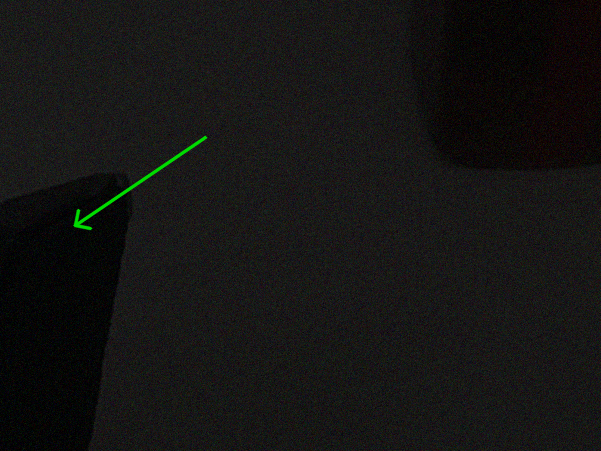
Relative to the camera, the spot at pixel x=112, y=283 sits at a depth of 10cm.
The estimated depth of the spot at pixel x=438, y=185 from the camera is 18cm.
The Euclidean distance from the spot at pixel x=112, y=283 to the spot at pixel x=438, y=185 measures 9cm.
